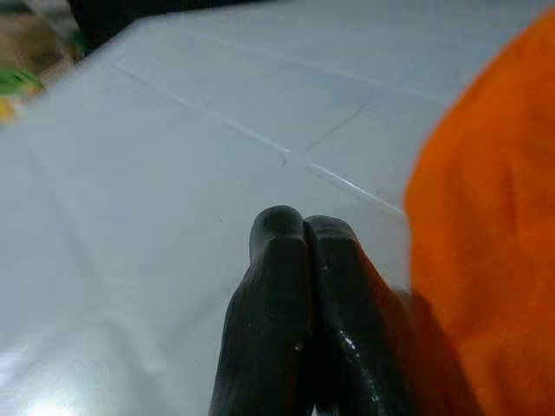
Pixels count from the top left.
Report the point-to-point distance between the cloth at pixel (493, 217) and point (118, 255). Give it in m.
It's about 0.151 meters.

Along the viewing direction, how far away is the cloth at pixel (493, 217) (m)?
Looks like 0.114 meters.

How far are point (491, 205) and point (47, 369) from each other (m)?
The distance is about 0.161 meters.

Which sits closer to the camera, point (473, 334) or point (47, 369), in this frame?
That would be point (473, 334).

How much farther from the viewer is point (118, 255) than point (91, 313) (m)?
Approximately 0.023 meters.

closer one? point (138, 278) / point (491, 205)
That would be point (491, 205).

